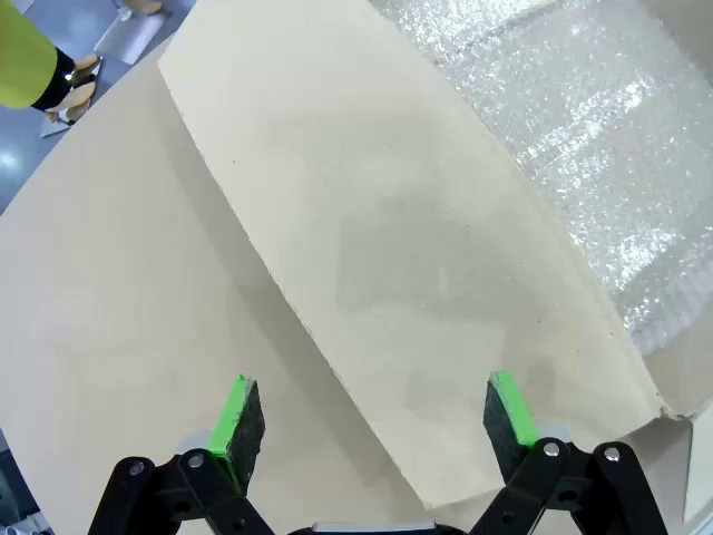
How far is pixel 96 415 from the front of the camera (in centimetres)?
27.5

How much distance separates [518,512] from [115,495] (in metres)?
0.093

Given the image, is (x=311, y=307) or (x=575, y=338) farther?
(x=311, y=307)

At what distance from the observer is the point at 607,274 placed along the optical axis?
0.216 m

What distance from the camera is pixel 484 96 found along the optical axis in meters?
0.240

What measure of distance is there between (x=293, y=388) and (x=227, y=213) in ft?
0.416

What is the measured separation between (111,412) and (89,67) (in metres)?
1.687

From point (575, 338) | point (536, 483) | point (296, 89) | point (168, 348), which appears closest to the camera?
point (536, 483)

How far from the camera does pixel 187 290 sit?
0.269 m

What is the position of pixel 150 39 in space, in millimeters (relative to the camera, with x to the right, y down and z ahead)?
(-836, -954, 1302)

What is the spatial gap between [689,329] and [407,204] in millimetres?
166

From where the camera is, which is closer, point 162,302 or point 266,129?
point 266,129

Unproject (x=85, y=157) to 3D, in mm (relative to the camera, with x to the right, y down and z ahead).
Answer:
(-246, -105, 299)

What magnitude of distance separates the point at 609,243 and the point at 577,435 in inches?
5.14

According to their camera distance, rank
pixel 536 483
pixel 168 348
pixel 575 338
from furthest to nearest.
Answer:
pixel 168 348
pixel 575 338
pixel 536 483

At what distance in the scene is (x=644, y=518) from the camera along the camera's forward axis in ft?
0.200

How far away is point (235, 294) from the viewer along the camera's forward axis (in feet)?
0.863

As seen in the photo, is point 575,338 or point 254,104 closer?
point 575,338

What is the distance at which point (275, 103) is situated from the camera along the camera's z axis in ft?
0.632

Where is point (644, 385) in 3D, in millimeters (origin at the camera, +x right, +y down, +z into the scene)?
(116, 45, 129)

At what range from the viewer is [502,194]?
5.88 inches

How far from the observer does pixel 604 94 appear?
0.227 meters

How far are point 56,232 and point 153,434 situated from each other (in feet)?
0.666
